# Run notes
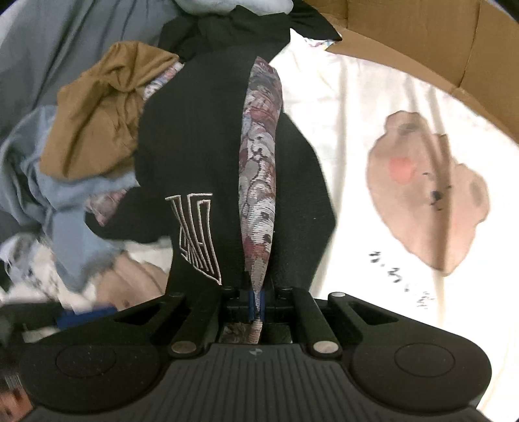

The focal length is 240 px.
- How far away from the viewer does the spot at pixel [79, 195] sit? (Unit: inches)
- 13.0 inches.
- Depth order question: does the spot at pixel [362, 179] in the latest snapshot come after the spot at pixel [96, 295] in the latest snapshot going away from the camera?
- No.
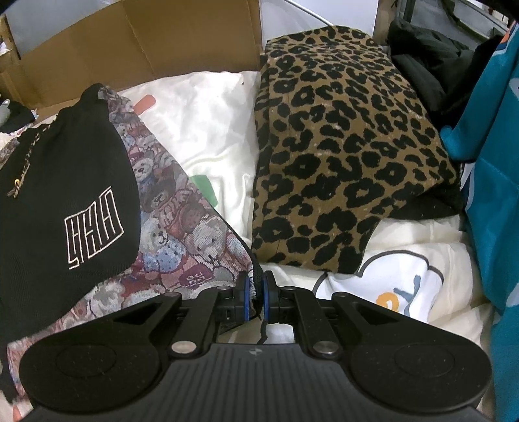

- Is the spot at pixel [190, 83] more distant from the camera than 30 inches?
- No.
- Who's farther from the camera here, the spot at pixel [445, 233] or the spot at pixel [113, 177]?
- The spot at pixel [113, 177].
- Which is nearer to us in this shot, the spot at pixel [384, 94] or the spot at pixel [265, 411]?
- The spot at pixel [265, 411].
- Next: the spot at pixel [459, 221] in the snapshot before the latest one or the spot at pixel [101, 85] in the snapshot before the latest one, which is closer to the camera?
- The spot at pixel [459, 221] in the snapshot before the latest one.
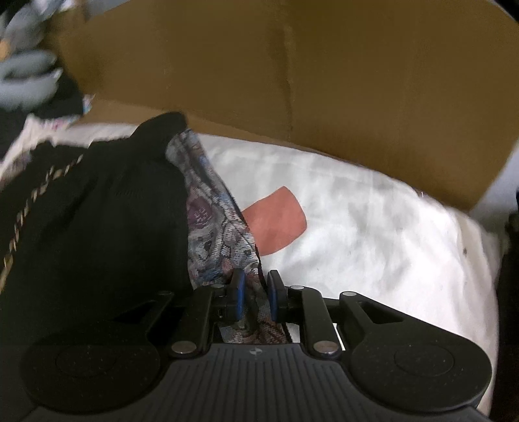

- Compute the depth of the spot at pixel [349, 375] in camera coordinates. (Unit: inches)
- 1.8 inches.
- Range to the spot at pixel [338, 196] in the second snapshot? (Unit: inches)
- 7.6 inches.
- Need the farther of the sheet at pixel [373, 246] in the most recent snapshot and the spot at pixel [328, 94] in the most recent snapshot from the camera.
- The spot at pixel [328, 94] in the most recent snapshot.
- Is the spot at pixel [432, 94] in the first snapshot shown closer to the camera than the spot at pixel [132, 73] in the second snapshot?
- Yes.
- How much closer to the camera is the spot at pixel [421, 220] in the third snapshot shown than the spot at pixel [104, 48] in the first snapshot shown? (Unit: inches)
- 6.6 inches.
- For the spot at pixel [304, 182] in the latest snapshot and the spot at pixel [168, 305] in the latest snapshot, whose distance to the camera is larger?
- The spot at pixel [304, 182] in the latest snapshot.
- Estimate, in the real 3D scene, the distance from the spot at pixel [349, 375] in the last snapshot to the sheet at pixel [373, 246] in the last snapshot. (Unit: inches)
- 4.9 inches.
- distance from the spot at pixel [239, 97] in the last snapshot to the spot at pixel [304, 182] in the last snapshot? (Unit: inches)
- 5.1 inches.
